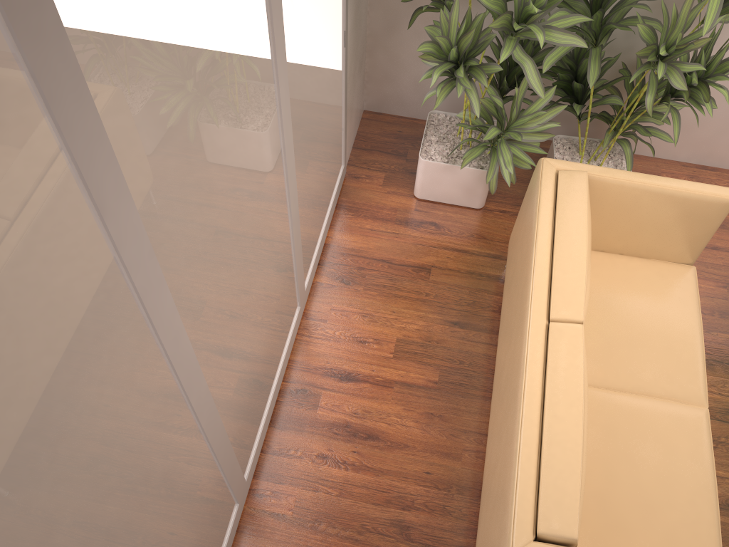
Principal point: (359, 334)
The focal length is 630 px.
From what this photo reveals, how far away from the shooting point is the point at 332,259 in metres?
3.48

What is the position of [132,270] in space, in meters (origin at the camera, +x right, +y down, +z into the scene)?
(-0.46, -0.13, 1.27)

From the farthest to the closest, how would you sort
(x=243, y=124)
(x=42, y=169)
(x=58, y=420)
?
(x=243, y=124)
(x=58, y=420)
(x=42, y=169)

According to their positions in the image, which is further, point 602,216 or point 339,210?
point 339,210

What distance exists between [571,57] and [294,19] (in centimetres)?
182

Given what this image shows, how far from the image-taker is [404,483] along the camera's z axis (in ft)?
9.29

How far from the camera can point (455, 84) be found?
293cm

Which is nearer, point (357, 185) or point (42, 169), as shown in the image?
point (42, 169)

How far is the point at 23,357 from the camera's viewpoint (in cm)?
98

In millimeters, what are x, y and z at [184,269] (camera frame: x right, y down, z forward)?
(-437, -161, 1560)

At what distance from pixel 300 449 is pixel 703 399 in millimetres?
1755

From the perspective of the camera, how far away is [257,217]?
83.3 inches

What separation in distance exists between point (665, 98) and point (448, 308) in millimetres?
1431

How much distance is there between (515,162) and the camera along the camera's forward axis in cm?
342

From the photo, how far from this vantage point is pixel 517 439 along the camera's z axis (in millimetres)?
2115

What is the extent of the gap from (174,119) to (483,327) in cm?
223

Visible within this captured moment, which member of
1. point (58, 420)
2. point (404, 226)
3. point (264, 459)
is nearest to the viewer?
point (58, 420)

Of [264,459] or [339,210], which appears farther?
[339,210]

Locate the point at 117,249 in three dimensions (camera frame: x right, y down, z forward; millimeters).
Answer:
(-463, -162, 1198)

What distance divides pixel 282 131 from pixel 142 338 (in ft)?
3.64

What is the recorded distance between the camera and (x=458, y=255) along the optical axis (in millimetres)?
3517

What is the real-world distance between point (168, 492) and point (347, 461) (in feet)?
4.01

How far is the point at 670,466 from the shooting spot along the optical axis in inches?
96.8
